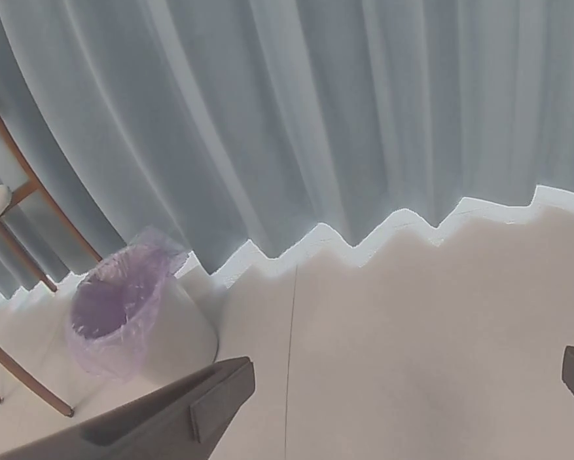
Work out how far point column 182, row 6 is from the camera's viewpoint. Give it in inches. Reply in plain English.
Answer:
From the viewpoint of this photo, point column 182, row 6 is 20.0 inches away.
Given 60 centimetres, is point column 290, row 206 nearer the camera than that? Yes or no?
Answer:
no
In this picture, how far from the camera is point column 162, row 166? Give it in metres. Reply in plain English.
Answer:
The camera is separated from point column 162, row 166 by 0.729 metres.
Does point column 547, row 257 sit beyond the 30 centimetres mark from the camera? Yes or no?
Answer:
yes
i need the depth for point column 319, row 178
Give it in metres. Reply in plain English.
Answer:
Seen from the camera, point column 319, row 178 lies at a depth of 0.736 metres.
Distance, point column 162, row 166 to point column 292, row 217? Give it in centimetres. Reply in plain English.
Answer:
Going straight from point column 162, row 166 to point column 292, row 217 covers 30.8 centimetres.
